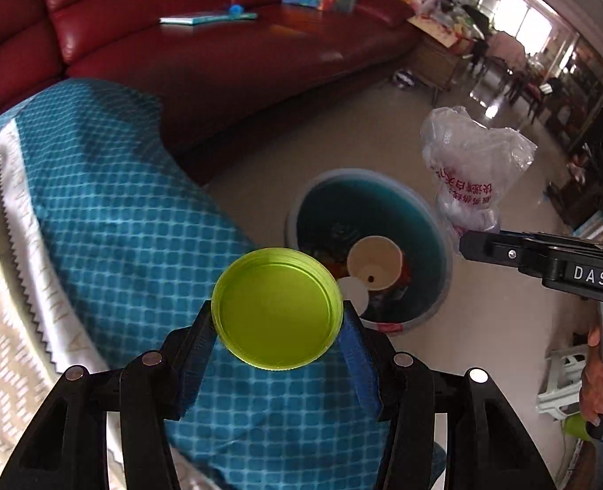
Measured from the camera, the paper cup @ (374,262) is 34.6 centimeters away.
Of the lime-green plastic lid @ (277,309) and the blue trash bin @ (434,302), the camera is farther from the blue trash bin.
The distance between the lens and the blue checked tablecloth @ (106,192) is 19.1 centimeters.
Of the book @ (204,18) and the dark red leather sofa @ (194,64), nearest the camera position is the dark red leather sofa.
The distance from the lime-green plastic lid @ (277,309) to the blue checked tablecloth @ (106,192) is 18.9 centimeters.
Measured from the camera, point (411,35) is 111.1 centimeters away.
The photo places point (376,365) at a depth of 8.1 centimeters.
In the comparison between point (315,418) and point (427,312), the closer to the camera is point (315,418).
